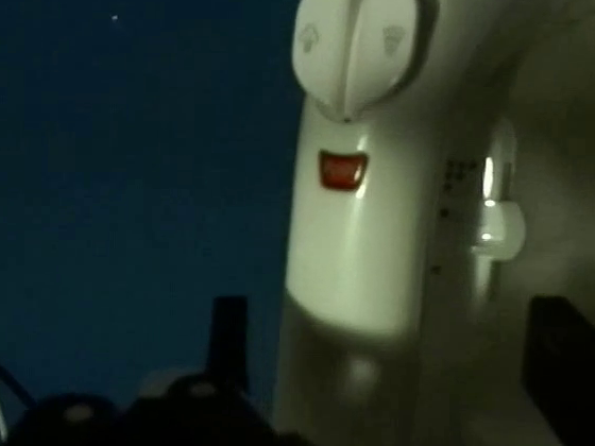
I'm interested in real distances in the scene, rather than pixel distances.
What's the straight distance from the point at (0, 344) over to the point at (122, 250)? Roughly is fine. -> 4 in
Give the depth of the point at (278, 236) relative to the camera. Roughly is fine. -> 12 in
quick q: the point at (85, 333) under 6 in from the cam? -> no
